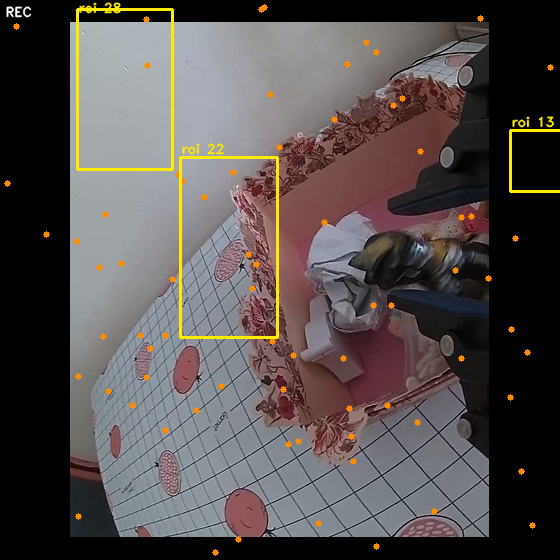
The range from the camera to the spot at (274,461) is 237 mm.
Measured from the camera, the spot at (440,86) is 175 mm away.
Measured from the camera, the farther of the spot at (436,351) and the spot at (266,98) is the spot at (266,98).
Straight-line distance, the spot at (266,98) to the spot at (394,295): 463 mm.
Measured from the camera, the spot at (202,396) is 332 mm away.
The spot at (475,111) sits 57 mm from the camera.
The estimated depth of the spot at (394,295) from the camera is 110 mm.
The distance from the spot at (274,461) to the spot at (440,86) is 397 mm.
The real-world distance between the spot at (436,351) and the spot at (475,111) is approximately 127 mm.
